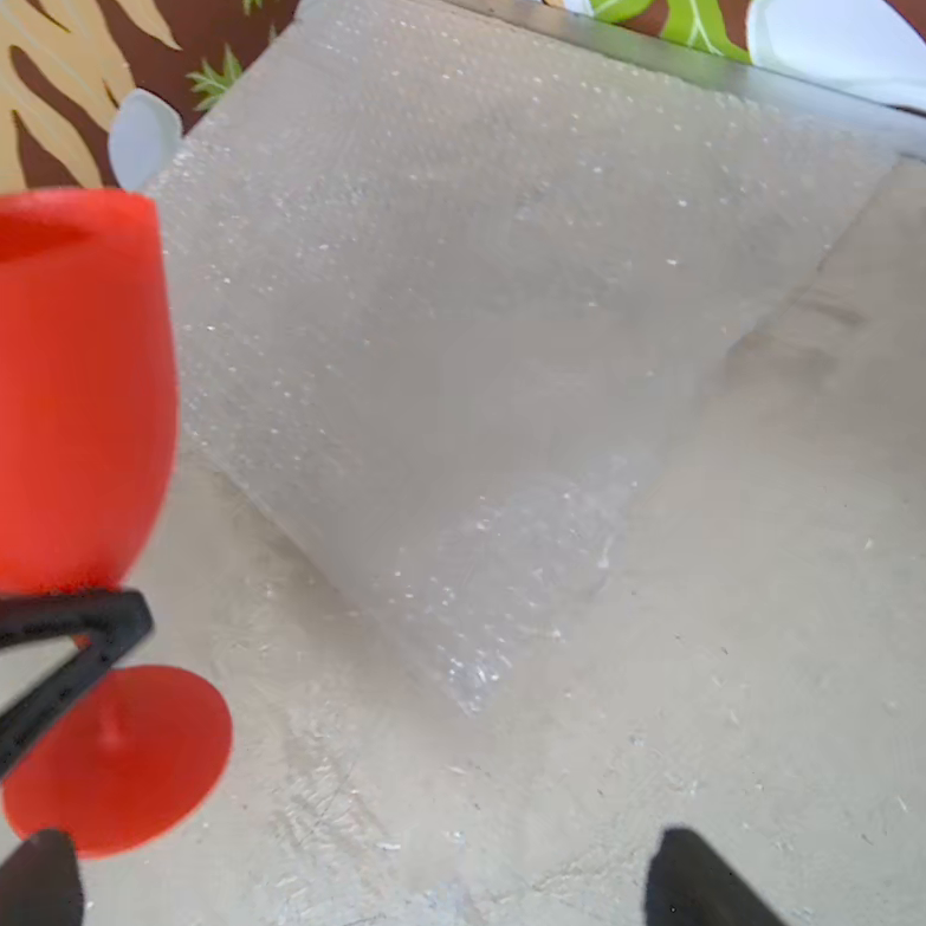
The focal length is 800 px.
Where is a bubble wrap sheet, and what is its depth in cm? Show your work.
Pixel: (484, 230)
Opposite edges: (277, 525), (604, 58)
Size in the image = √((604 - 277)² + (525 - 58)²) = 570 px
Physical size ≈ 30.6 cm
Depth = focal length × physical size / size in the image = 800 × 30.6 / 570 = 42.9 cm
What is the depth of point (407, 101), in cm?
50.8
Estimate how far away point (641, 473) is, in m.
0.34
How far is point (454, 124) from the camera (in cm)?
48.1
